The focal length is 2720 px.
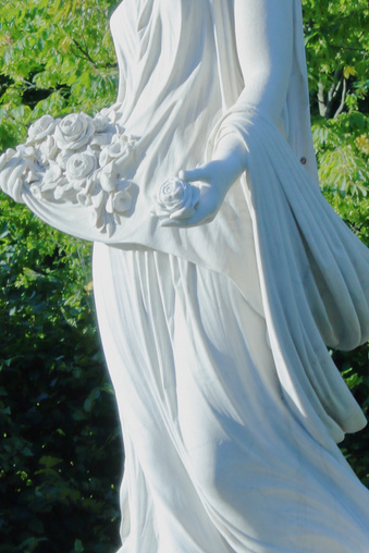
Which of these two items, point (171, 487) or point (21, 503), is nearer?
point (171, 487)

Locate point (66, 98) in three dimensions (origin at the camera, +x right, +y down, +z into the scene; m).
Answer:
(-0.81, -1.22, 18.63)

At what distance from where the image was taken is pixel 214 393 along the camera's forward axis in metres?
6.60

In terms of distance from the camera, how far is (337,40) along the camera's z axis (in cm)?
1672

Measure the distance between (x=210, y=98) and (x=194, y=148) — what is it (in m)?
0.16

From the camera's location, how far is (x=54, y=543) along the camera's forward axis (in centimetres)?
1231

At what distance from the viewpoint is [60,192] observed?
7.12 meters

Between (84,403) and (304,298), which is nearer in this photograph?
(304,298)

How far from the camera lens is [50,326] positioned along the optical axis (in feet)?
42.0

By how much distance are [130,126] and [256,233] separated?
0.80 m

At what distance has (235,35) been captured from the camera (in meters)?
7.08

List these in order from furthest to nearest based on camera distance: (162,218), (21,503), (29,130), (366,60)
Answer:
(366,60)
(21,503)
(29,130)
(162,218)

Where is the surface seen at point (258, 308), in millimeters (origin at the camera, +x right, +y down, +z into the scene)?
(183, 79, 6729)

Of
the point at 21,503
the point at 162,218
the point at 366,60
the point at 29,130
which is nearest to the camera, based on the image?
the point at 162,218

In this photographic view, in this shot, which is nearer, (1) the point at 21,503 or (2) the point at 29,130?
(2) the point at 29,130

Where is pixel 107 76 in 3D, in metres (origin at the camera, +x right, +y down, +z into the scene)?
(-0.45, -1.17, 15.99)

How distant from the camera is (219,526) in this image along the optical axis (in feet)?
21.8

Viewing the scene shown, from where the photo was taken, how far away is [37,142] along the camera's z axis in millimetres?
7377

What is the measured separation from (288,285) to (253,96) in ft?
1.67

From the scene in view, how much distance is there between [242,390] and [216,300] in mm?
270

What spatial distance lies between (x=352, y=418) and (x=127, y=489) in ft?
2.51

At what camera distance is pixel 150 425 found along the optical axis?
6935mm

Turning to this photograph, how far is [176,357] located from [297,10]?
103cm
